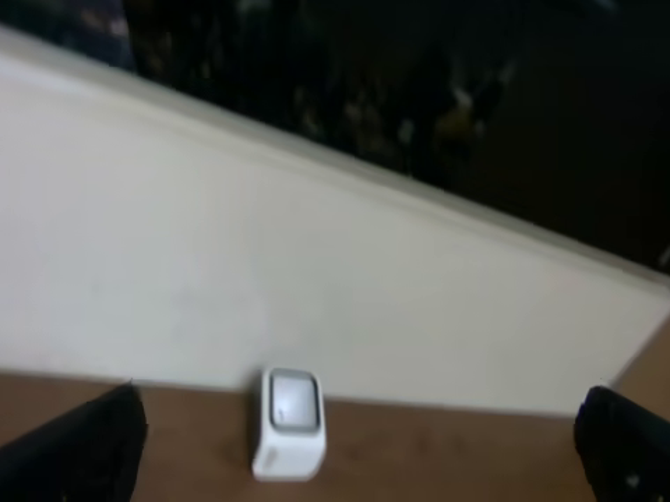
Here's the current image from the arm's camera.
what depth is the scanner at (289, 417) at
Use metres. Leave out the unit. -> 0.574
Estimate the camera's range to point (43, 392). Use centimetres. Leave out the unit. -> 54.4
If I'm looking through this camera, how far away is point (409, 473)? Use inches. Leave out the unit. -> 26.5
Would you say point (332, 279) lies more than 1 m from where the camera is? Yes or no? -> no
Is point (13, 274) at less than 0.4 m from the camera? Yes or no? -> no
